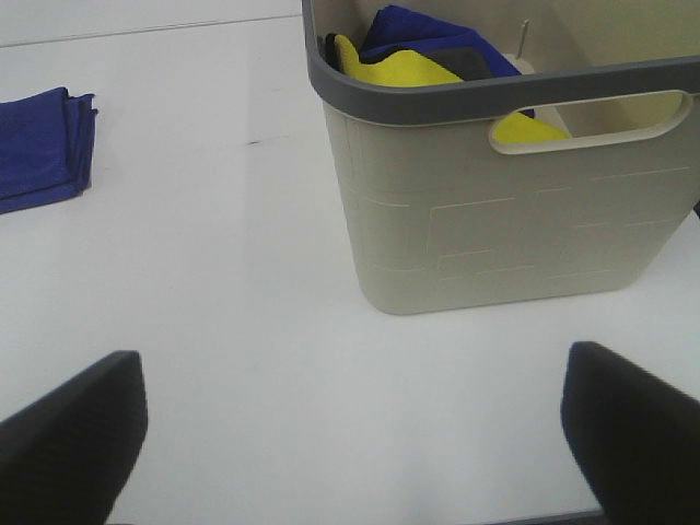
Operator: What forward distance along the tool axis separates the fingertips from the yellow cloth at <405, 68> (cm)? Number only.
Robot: 42.0
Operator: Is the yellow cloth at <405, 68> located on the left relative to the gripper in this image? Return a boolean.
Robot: false
